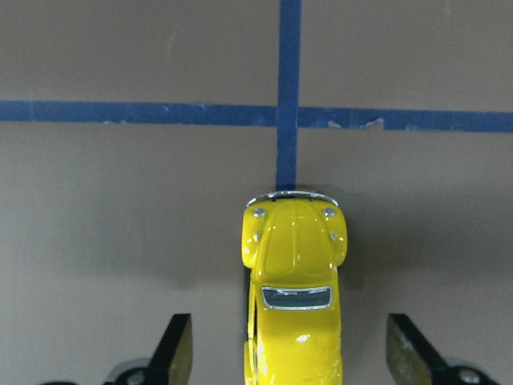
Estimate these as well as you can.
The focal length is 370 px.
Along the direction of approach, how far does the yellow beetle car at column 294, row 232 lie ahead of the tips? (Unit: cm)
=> 0.6 cm
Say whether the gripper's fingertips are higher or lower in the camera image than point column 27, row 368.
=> higher
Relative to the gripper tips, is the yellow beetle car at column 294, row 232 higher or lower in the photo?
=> higher
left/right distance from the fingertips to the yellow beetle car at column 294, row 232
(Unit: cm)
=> right by 0.3 cm
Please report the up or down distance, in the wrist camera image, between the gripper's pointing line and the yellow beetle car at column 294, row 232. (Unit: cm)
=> up by 4.1 cm
